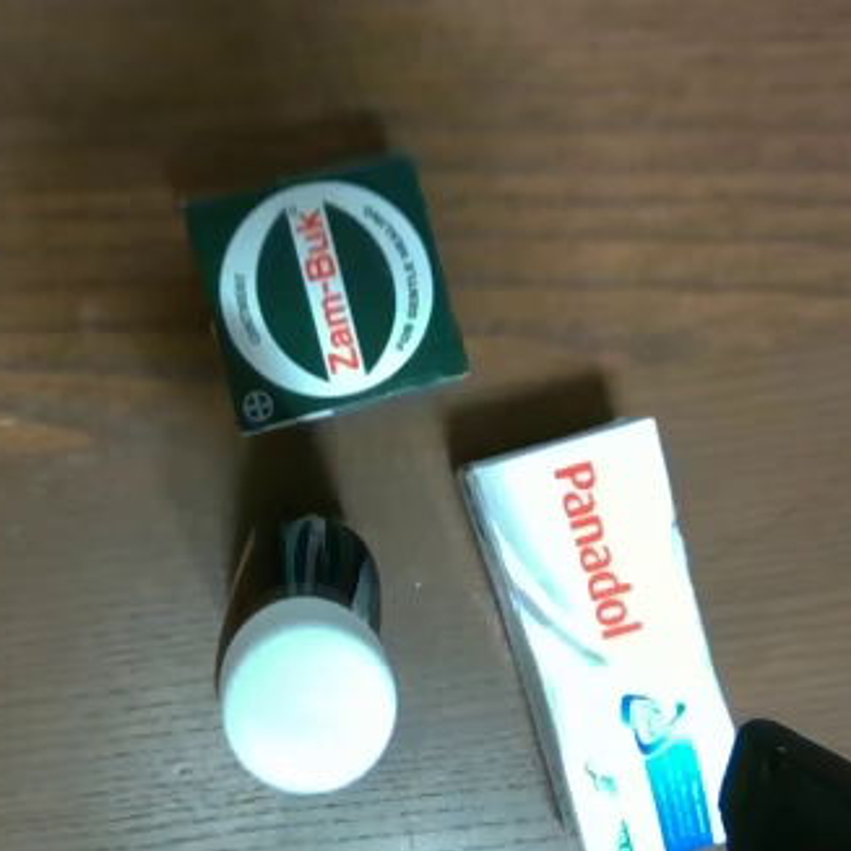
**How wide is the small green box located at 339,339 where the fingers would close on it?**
~6.0 centimetres.

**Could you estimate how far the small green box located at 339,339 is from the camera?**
~22.1 centimetres.

